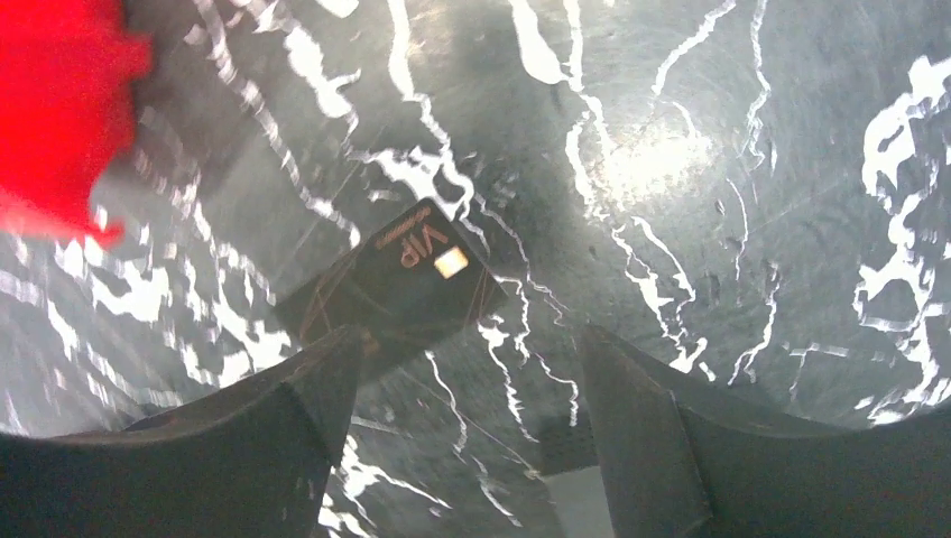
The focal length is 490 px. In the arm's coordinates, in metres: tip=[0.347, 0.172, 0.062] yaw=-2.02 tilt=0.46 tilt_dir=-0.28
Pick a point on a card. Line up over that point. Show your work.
Card: at (411, 286)
Where the gripper would land: (479, 275)
Offset right in the image ≈ -0.027 m
Offset up in the image ≈ -0.005 m
Image right, in the arm's axes = (cos(yaw), sin(yaw)) = (cos(-2.02), sin(-2.02)) = (-0.434, -0.901)
Image up, in the arm's axes = (-sin(yaw), cos(yaw)) = (0.901, -0.434)
Move = offset right · image right + offset up · image up = -0.027 · (-0.434, -0.901) + (-0.005) · (0.901, -0.434) = (0.007, 0.026) m
Target = tip + move = (0.347, 0.172) + (0.007, 0.026) = (0.354, 0.198) m
Length of the move = √(0.007² + 0.026²) = 0.027 m
Lined up already (within 0.02 m)? 0.027 ≥ 0.02, so no
